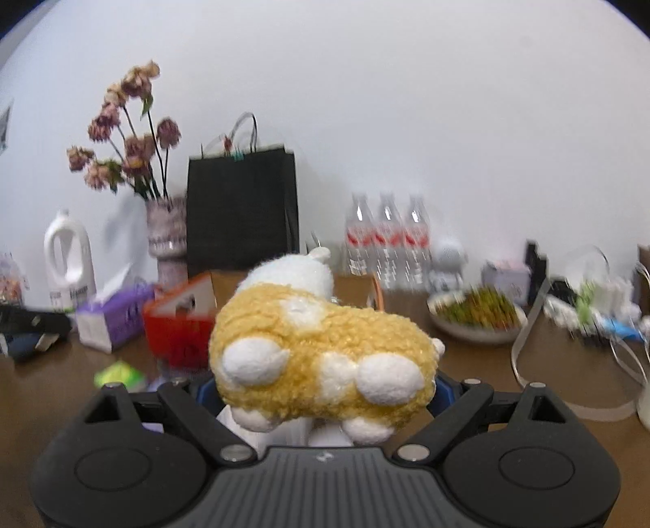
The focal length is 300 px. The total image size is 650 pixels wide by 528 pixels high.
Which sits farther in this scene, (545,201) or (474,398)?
(545,201)

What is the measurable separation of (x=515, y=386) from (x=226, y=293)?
534mm

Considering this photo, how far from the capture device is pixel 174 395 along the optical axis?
79 mm

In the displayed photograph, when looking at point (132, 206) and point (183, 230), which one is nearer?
point (183, 230)

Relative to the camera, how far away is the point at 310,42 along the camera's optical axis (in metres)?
0.574

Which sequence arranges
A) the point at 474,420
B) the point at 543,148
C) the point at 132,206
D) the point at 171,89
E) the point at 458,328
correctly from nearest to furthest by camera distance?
the point at 474,420 < the point at 458,328 < the point at 543,148 < the point at 171,89 < the point at 132,206

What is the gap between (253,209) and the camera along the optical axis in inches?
24.30

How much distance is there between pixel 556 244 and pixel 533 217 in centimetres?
10.3

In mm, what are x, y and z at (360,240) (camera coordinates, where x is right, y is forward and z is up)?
(76, 652, 113)

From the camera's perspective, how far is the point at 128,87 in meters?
0.388

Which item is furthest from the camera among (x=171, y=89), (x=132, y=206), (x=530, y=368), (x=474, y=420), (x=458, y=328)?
(x=132, y=206)

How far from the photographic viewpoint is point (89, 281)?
1.645 ft

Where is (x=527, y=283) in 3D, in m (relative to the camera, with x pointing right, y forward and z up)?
(0.465, 0.589, 0.021)

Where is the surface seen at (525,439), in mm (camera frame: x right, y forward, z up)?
(46, 52, -34)

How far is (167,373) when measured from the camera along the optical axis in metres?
0.307

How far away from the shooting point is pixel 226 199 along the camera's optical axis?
2.046 ft

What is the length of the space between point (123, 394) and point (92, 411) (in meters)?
0.012

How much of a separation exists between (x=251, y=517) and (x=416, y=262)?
66.3 cm

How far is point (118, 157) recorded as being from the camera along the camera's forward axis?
74.8cm

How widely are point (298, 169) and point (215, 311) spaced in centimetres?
38.3

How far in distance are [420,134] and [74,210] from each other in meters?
1.226

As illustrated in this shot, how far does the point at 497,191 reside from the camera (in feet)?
2.015
